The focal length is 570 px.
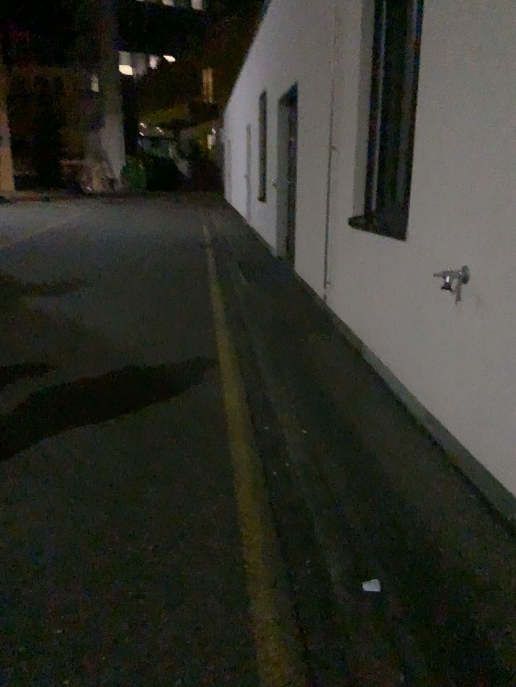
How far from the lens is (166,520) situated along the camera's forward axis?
2266 millimetres

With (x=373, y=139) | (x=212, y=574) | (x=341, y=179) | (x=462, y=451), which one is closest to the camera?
(x=212, y=574)

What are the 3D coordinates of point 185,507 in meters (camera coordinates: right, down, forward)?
(-0.30, 0.71, 2.37)

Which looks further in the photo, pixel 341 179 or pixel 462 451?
pixel 341 179

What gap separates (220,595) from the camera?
1.87 m

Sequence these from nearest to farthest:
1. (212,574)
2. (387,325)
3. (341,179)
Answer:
(212,574) < (387,325) < (341,179)

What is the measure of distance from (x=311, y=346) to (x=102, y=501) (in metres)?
2.25

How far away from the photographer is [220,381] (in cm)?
376

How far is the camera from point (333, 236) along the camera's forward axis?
4.86m

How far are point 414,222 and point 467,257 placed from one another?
69 centimetres

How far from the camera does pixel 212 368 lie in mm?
3996

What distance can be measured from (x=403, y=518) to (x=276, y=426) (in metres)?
1.01

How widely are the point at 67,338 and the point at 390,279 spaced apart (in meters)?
2.53

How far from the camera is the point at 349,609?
71.0 inches

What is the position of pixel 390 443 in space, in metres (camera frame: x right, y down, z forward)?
(0.66, 0.53, 2.84)

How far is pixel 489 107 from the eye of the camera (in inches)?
88.1

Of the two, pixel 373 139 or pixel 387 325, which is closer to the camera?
pixel 387 325

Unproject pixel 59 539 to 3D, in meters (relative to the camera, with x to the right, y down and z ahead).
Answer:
(-0.74, 0.76, 2.13)

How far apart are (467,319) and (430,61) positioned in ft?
4.30

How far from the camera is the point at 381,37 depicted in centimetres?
398

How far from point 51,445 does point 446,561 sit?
192cm

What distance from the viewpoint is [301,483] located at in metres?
2.54
